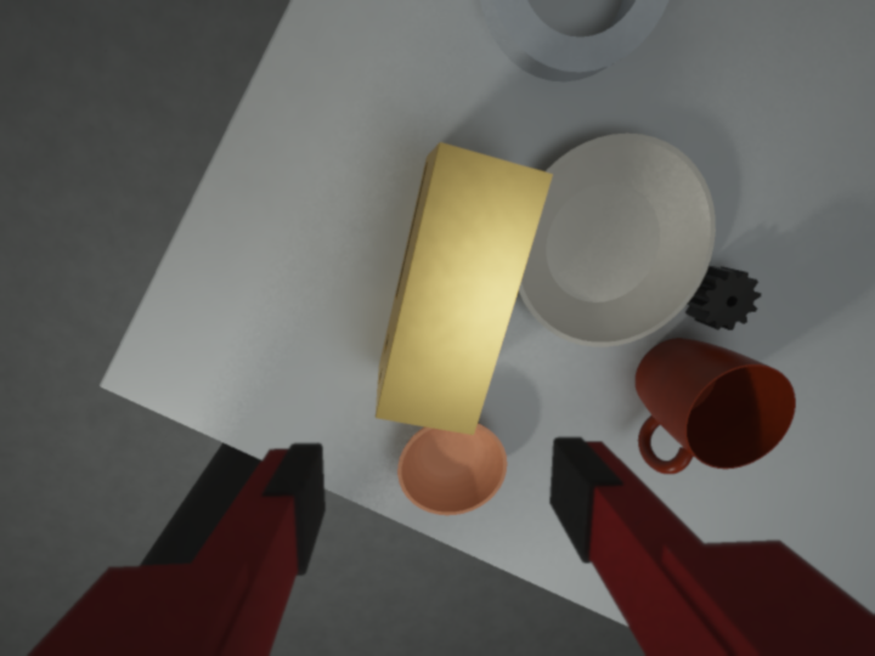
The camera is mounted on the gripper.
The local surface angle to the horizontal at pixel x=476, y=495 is 66 deg.
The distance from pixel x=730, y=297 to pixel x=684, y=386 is 3.5 inches.
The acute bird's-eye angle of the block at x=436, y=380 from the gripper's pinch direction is 77 deg.
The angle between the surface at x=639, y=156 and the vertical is 55 deg.
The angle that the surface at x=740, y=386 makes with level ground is 84 deg.
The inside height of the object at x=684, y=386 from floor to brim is 2.6 inches.
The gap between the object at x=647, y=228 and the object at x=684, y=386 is 0.8 inches.
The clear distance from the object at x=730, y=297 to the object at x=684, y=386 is 0.4 inches.
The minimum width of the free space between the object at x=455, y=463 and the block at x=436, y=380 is 0.7 inches.
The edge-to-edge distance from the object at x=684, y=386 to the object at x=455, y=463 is 4.1 inches.
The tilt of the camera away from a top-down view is 18 deg.
